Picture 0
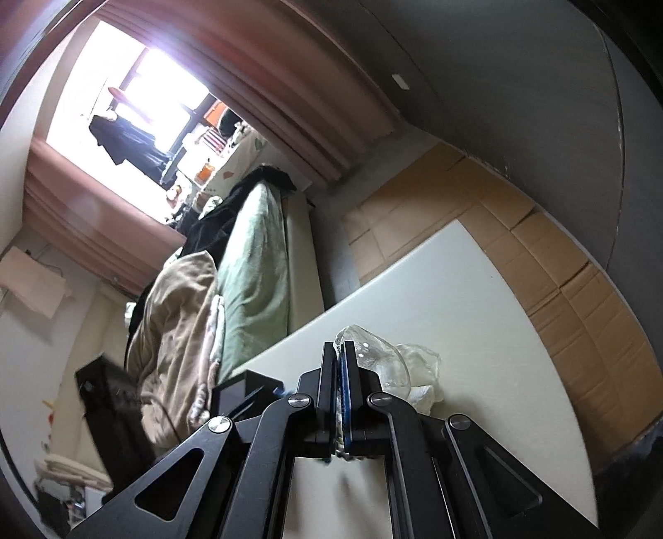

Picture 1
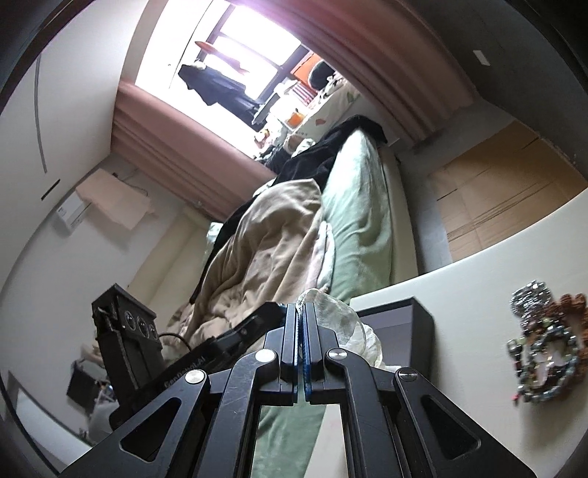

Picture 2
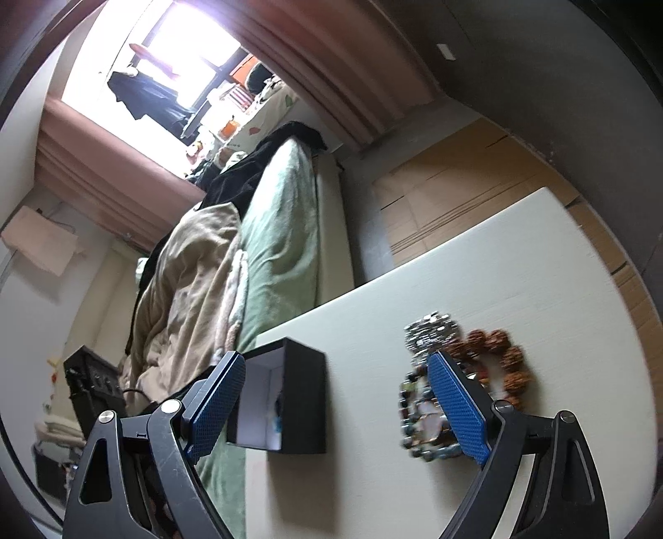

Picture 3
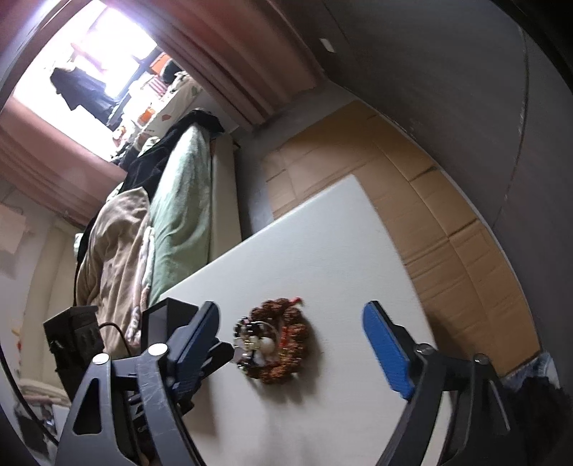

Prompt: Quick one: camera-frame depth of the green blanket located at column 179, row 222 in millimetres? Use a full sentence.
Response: From where the picture was taken, the green blanket located at column 179, row 222 is about 610 mm away.

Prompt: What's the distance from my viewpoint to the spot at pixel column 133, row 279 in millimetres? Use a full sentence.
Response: The spot at pixel column 133, row 279 lies at roughly 485 mm from the camera.

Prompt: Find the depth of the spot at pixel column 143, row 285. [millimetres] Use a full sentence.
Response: The depth of the spot at pixel column 143, row 285 is 463 mm.

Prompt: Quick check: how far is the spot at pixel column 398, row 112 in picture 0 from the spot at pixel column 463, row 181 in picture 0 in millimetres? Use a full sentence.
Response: The spot at pixel column 398, row 112 in picture 0 and the spot at pixel column 463, row 181 in picture 0 are 802 mm apart.

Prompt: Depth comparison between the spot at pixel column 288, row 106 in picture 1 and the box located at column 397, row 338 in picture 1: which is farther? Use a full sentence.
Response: For the spot at pixel column 288, row 106 in picture 1 versus the box located at column 397, row 338 in picture 1, the deeper object is the spot at pixel column 288, row 106 in picture 1.

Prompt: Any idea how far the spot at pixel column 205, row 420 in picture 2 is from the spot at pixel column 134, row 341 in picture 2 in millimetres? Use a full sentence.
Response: In the real scene, the spot at pixel column 205, row 420 in picture 2 and the spot at pixel column 134, row 341 in picture 2 are separated by 1024 mm, point to point.

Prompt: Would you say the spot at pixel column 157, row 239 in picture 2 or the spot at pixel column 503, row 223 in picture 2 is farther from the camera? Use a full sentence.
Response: Comparing the spot at pixel column 503, row 223 in picture 2 and the spot at pixel column 157, row 239 in picture 2, the more distant object is the spot at pixel column 157, row 239 in picture 2.

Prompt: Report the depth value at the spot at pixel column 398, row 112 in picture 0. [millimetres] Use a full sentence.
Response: The depth of the spot at pixel column 398, row 112 in picture 0 is 1288 mm.

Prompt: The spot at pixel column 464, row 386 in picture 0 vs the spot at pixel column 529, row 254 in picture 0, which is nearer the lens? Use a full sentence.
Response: Of the spot at pixel column 464, row 386 in picture 0 and the spot at pixel column 529, row 254 in picture 0, nearest the camera position is the spot at pixel column 464, row 386 in picture 0.

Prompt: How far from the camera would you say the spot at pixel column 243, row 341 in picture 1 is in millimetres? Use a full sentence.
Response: The distance from the camera to the spot at pixel column 243, row 341 in picture 1 is 159 mm.

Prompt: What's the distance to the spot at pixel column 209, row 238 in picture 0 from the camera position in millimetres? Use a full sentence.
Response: Seen from the camera, the spot at pixel column 209, row 238 in picture 0 lies at a depth of 1048 mm.

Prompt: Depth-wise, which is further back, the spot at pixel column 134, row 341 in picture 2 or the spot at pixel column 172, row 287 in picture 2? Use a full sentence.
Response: When the spot at pixel column 134, row 341 in picture 2 and the spot at pixel column 172, row 287 in picture 2 are compared by camera distance, the farther is the spot at pixel column 134, row 341 in picture 2.

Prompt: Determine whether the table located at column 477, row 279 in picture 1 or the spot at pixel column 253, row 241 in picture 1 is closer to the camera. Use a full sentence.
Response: Comparing the table located at column 477, row 279 in picture 1 and the spot at pixel column 253, row 241 in picture 1, the smaller distance from the camera belongs to the table located at column 477, row 279 in picture 1.

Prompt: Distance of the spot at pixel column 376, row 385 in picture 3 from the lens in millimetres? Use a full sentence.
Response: From the lens, the spot at pixel column 376, row 385 in picture 3 is about 152 mm away.

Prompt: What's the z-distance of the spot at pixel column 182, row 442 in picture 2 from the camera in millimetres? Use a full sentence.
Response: As far as I can tell, the spot at pixel column 182, row 442 in picture 2 is 61 mm from the camera.

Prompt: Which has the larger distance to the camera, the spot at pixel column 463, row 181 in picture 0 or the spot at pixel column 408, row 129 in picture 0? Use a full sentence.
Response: Of the spot at pixel column 463, row 181 in picture 0 and the spot at pixel column 408, row 129 in picture 0, the one with the larger depth is the spot at pixel column 408, row 129 in picture 0.

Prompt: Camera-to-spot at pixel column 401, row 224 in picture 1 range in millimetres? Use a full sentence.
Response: The spot at pixel column 401, row 224 in picture 1 sits 739 mm from the camera.

